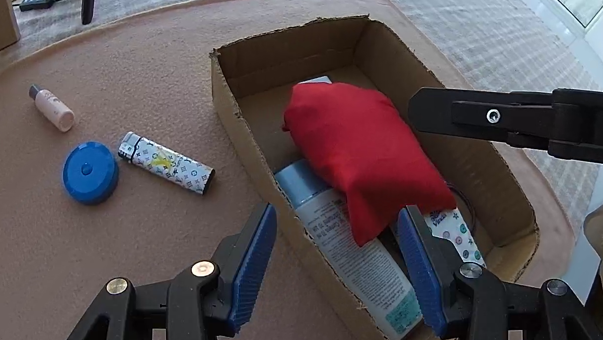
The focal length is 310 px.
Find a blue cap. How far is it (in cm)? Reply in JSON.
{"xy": [298, 181], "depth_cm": 20.6}
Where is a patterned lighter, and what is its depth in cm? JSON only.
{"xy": [141, 152], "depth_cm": 19.9}
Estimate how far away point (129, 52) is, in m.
0.254
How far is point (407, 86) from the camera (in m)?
0.287
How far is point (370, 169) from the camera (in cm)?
17.8
